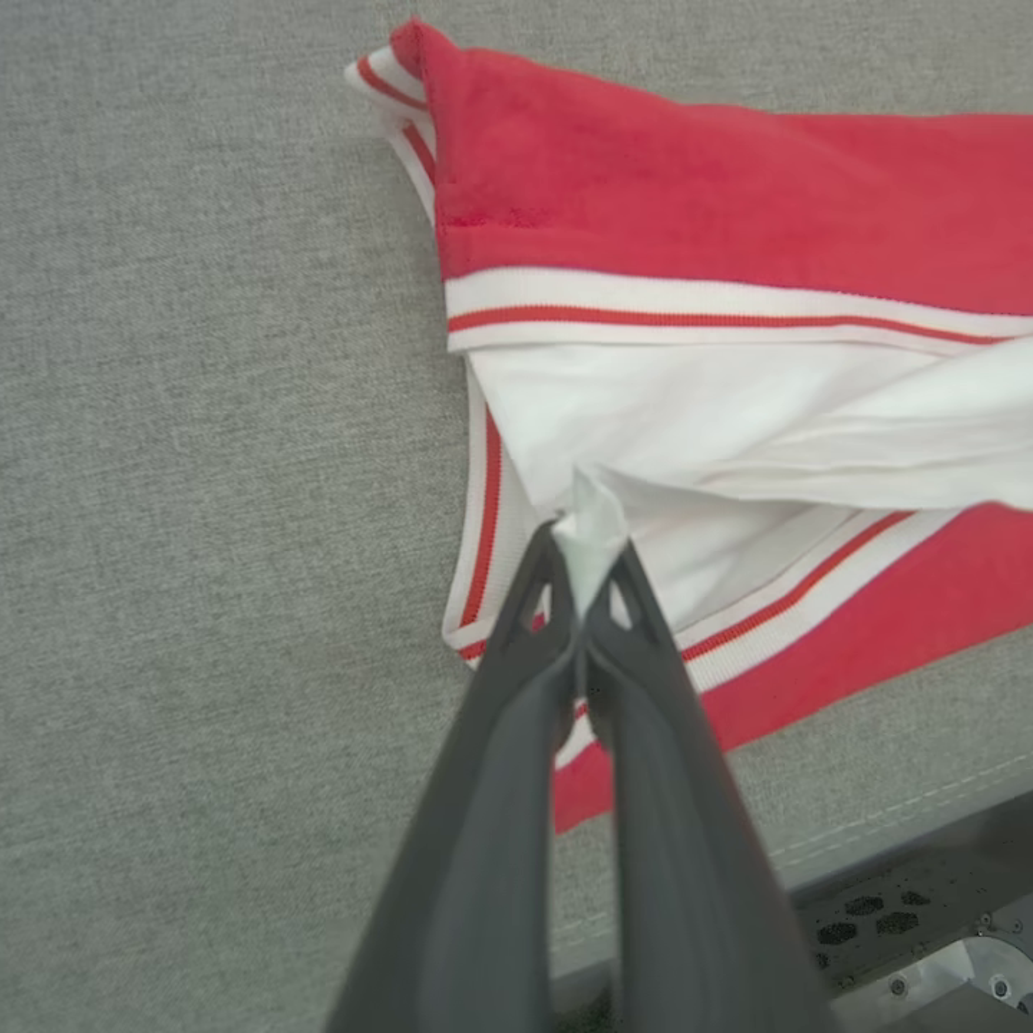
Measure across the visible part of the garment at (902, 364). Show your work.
True span ≈ 16.7 cm
Endpoints: (882, 677), (919, 118)
Span in pixels = √((919 − 882)² + (677 − 118)²) = 560 px
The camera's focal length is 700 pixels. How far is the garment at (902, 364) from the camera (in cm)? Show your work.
Distance = focal length × true span ÷ span in pixels = 700 × 16.7 ÷ 560 = 20.9 cm
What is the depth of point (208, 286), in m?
0.17
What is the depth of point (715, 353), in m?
0.17
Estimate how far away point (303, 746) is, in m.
0.17
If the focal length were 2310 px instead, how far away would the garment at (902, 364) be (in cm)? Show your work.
Distance = focal length × true span ÷ span in pixels = 2310 × 16.7 ÷ 560 = 68.9 cm
